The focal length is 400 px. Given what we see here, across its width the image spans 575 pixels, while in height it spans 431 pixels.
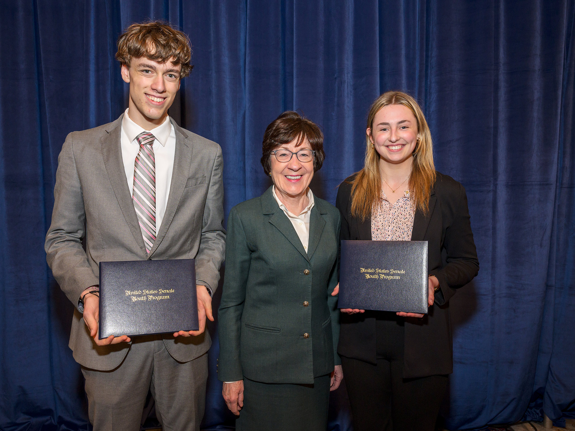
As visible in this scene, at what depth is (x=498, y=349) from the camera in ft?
9.38

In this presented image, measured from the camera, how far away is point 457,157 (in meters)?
2.79

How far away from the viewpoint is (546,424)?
285 cm

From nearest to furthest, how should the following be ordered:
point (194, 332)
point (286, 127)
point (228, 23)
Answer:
point (194, 332) → point (286, 127) → point (228, 23)

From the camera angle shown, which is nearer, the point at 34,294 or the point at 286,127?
the point at 286,127

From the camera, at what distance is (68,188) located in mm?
1490

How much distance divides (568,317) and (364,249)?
88.5 inches

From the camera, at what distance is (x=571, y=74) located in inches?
112

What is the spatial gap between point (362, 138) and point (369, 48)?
59 centimetres

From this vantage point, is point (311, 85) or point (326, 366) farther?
point (311, 85)

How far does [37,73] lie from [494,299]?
11.2 feet

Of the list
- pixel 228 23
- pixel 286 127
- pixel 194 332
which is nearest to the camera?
pixel 194 332

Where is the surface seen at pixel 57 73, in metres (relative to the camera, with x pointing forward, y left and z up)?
(2.55, 1.45, 0.90)

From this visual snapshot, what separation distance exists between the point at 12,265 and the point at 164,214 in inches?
67.2

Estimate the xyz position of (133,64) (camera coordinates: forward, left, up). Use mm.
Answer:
(1530, 583, 572)

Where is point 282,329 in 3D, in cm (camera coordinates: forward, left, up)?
(162, 2, -46)

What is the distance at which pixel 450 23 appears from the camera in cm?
273

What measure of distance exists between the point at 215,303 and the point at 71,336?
1.22m

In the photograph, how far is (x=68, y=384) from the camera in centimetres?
266

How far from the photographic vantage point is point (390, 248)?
60.8 inches

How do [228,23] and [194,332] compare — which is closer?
[194,332]

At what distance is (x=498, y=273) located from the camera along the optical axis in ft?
9.34

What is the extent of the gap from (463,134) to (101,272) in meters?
2.46
